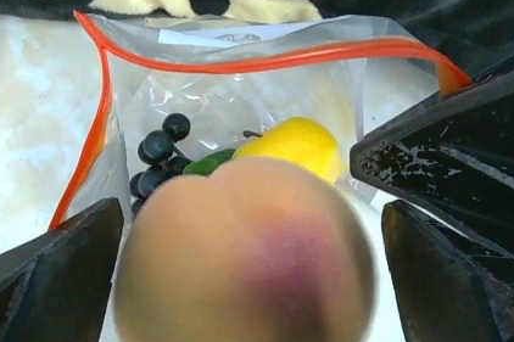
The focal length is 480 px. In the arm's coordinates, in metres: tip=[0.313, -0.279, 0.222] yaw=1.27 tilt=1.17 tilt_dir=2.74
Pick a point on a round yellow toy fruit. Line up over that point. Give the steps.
Round yellow toy fruit: pixel (245, 279)
Where the gripper would land: (191, 256)
Gap right in the picture: about -0.008 m, after correcting for the viewing angle (in raw pixels, the point is right of the landing spot)
Gap up in the picture: about -0.020 m
Picture right, in the arm's axes = (cos(yaw), sin(yaw)) = (cos(1.27), sin(1.27)) = (0.296, 0.955)
Picture up, in the arm's axes = (-sin(yaw), cos(yaw)) = (-0.955, 0.296)
Move = gap right * picture right + gap up * picture up = -0.008 * (0.296, 0.955) + (-0.020) * (-0.955, 0.296) = (0.017, -0.014) m
Goal = tip + move = (0.313, -0.279) + (0.017, -0.014) = (0.330, -0.293) m
Length of the move = sqrt(0.017^2 + (-0.014)^2) = 0.022 m
Lined up already (within 0.02 m)? 0.022 >= 0.02, so no
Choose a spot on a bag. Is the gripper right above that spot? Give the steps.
Bag: pixel (232, 99)
Where the gripper would land: (191, 256)
Gap right in the picture: about 0.023 m
Gap up in the picture: about 0.113 m
Picture right, in the arm's axes = (cos(yaw), sin(yaw)) = (cos(1.27), sin(1.27)) = (0.296, 0.955)
Picture up, in the arm's axes = (-sin(yaw), cos(yaw)) = (-0.955, 0.296)
Move = gap right * picture right + gap up * picture up = 0.023 * (0.296, 0.955) + 0.113 * (-0.955, 0.296) = (-0.101, 0.055) m
Goal = tip + move = (0.313, -0.279) + (-0.101, 0.055) = (0.212, -0.224) m
Length of the move = sqrt((-0.101)^2 + 0.055^2) = 0.115 m
Lined up (within 0.02 m)? 0.115 >= 0.02, so no
